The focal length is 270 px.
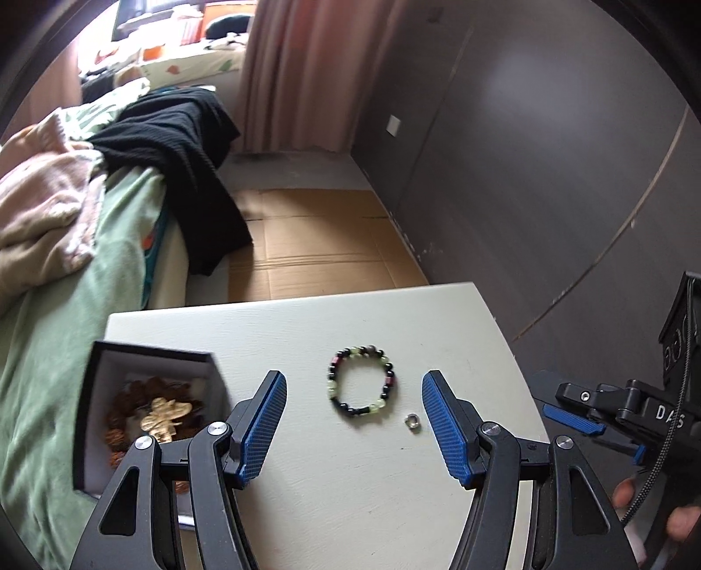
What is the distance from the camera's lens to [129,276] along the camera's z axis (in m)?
0.269

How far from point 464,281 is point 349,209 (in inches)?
23.94

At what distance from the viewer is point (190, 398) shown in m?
0.163

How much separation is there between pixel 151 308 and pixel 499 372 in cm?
55.0

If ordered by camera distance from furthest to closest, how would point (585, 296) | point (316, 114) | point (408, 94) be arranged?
1. point (316, 114)
2. point (408, 94)
3. point (585, 296)

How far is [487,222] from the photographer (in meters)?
0.675

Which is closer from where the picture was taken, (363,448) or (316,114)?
(363,448)

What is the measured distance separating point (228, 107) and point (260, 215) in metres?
0.686

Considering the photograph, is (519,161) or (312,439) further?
(519,161)

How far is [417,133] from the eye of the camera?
888 mm

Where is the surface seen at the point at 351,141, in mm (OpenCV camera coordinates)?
(-11, -972, 1402)

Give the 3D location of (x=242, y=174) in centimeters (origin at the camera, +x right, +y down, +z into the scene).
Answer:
(-54.9, -64.7, 115.1)

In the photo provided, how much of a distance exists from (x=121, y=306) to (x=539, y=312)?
0.805 metres

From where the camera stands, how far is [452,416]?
0.083 m

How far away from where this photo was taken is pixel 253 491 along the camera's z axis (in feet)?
0.504

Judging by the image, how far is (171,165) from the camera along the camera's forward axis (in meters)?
0.406

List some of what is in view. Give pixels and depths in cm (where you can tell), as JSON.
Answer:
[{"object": "pale cream bench", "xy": [351, 496], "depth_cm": 16.9}, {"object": "small silver metal ring", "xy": [412, 422]}, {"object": "gold butterfly-shaped ornament", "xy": [164, 415], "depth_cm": 14.3}]

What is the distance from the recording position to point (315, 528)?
147 millimetres
